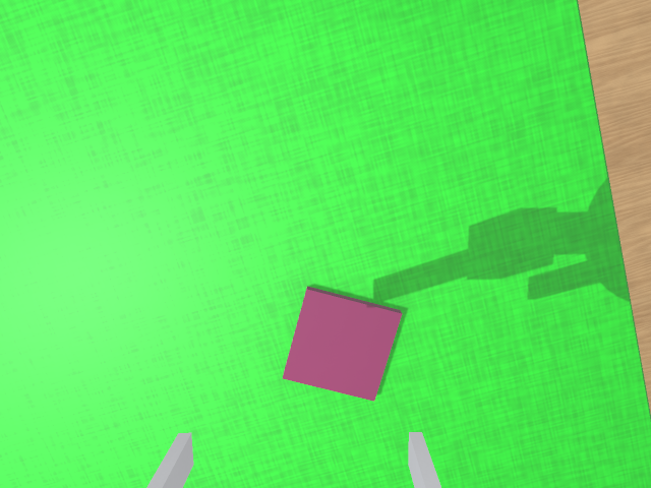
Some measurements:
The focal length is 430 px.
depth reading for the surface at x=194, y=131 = 21.3 cm.
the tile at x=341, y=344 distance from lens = 22.7 cm.
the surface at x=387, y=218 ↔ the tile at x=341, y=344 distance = 7.1 cm.
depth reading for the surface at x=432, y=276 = 22.7 cm.
